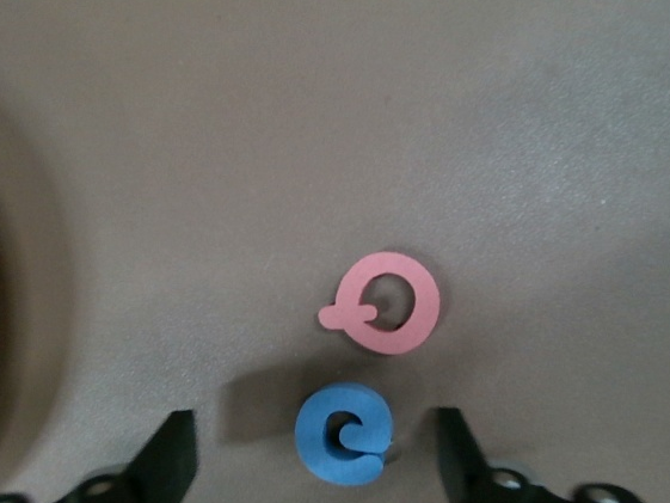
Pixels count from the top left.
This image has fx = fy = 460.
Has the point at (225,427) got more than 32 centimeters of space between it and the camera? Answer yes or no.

no

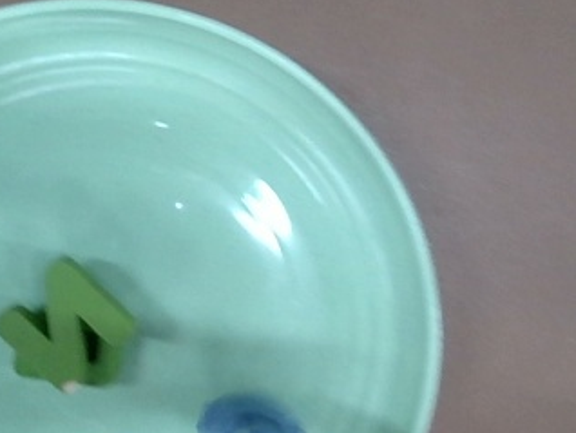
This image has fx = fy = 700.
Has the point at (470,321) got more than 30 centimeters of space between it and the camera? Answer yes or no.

no

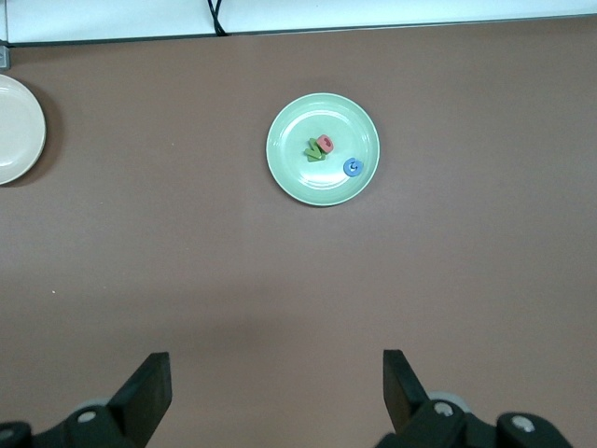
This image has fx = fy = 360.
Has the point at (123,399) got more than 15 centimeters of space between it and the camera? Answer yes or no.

no

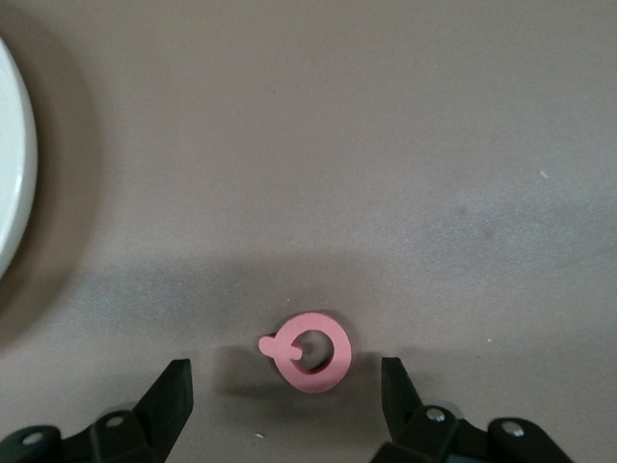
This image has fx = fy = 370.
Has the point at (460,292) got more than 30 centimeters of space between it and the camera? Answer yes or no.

no

